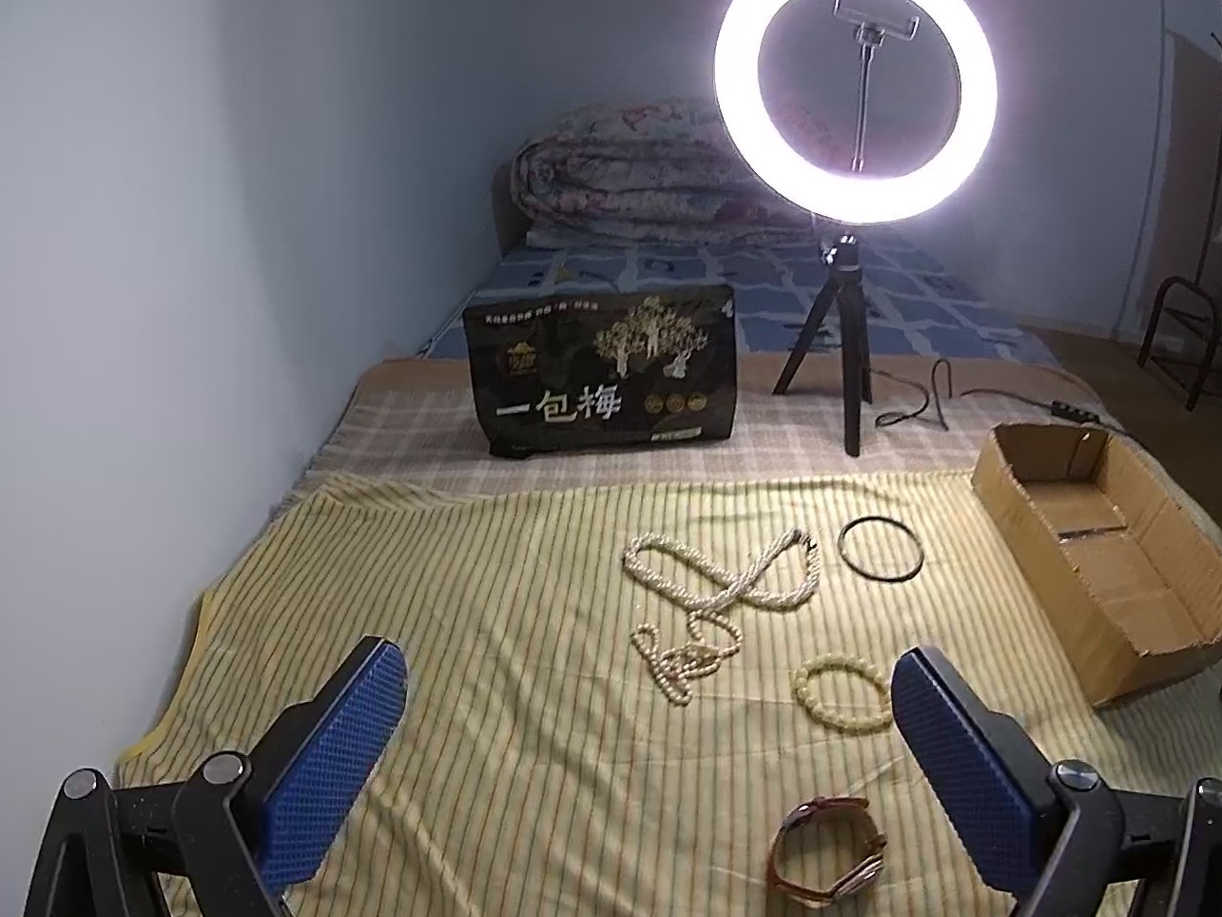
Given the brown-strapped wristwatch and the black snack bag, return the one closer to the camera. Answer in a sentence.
When the brown-strapped wristwatch and the black snack bag are compared by distance to the camera, the closer is the brown-strapped wristwatch.

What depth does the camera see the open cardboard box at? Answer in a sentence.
The open cardboard box is at a depth of 397 millimeters.

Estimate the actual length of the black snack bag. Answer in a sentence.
The length of the black snack bag is about 237 millimeters.

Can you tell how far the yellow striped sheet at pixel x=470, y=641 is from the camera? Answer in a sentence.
The distance between the lens and the yellow striped sheet is 365 millimeters.

